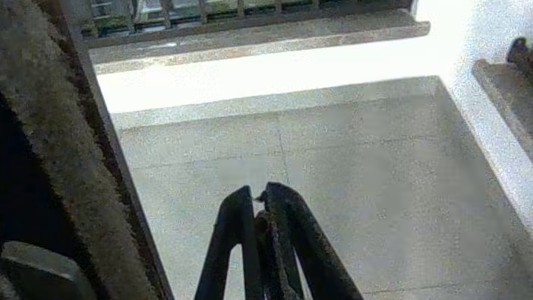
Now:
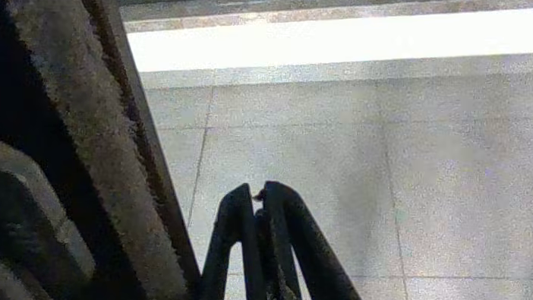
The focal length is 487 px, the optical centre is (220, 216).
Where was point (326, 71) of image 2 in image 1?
[228, 107]
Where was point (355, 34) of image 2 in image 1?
[251, 71]
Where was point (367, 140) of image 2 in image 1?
[269, 169]
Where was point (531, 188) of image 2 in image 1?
[418, 203]
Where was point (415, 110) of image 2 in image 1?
[312, 138]
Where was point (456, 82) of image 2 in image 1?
[347, 109]
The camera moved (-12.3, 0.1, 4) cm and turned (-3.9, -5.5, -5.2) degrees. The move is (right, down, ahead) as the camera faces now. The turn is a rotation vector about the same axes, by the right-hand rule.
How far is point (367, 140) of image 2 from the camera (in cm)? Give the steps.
Match in image 1: (269, 169)
Lens distortion: small
Without the rotation = (269, 169) rotated by (3.9, 5.5, 5.2) degrees = (323, 141)
Parallax in x = 323 - 367 = -44 px
Pixels from centre = 323 - 220 = 103 px
Depth = (focal length * move right - pixels from centre * move ahead) / parallax = (487 * (-12.3) - 103 * 4) / (-44) = (-5990.1 - 412) / (-44) = -6402.1 / (-44) = 145.5 cm
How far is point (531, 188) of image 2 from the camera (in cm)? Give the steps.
Match in image 1: (418, 203)
Lens distortion: too large to triangulate
Depth ~ 125.3 cm
